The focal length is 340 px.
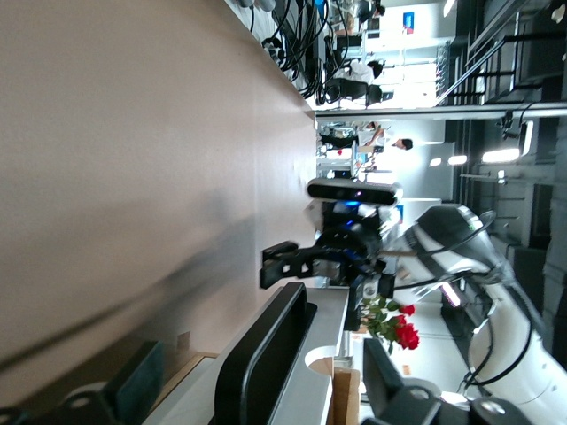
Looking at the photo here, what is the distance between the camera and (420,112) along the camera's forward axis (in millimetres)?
1249

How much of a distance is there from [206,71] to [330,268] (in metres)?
0.302

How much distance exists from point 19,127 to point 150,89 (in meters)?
0.146

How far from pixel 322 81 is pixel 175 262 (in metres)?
0.956

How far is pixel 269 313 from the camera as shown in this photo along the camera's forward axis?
0.243 m

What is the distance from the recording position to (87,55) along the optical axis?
25.8 centimetres

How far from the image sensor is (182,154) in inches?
15.69

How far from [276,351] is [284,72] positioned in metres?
0.783

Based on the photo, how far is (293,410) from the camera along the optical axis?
0.200m

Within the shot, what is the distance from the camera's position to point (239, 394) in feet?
0.585

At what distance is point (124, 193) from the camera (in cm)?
30.3

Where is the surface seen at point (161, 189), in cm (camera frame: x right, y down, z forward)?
(-13.0, -2.8, 35.8)

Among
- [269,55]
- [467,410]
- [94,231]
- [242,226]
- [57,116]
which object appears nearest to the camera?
[467,410]

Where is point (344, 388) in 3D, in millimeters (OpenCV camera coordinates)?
(62, 184, 365)

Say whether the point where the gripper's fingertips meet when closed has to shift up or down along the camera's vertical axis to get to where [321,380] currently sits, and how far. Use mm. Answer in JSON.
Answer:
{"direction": "down", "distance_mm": 47}

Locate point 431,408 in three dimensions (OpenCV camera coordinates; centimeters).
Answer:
(4.2, 5.5, 9.7)

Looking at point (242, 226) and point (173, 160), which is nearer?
point (173, 160)

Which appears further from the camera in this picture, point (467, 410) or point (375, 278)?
point (375, 278)

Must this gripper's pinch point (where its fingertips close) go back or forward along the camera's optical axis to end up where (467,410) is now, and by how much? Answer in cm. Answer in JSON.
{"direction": "back", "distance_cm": 6.3}

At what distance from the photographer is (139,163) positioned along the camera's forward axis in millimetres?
322

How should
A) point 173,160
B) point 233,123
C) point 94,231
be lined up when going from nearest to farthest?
point 94,231 → point 173,160 → point 233,123

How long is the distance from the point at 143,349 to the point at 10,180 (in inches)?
5.80

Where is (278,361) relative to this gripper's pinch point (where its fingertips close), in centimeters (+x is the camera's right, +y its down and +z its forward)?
(0.5, 4.0, 7.6)

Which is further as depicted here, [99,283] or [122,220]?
[122,220]

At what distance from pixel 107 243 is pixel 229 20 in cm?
39.7

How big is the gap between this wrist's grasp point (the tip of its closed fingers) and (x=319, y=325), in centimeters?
14.7

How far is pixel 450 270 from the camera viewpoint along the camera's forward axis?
0.487 metres
